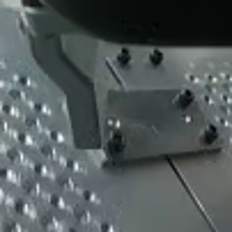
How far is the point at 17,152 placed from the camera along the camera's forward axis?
35.1 centimetres

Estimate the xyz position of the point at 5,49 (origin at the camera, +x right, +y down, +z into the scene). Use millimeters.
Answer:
(-62, -38, 401)

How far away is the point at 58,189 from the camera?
346 mm

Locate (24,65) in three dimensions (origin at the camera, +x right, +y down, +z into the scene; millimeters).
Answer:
(-52, -29, 400)

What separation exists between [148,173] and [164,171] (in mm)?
13

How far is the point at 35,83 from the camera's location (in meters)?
0.394

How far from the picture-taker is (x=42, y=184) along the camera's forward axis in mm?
344

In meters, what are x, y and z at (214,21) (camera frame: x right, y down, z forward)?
(0.012, -0.012, 0.087)

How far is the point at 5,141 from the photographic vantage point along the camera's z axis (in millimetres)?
351

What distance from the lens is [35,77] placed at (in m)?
0.398

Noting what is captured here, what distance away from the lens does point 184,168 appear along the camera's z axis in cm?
40.9

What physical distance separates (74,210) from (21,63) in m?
0.100

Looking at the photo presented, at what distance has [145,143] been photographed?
399 mm

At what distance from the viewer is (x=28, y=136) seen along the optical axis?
36.1cm
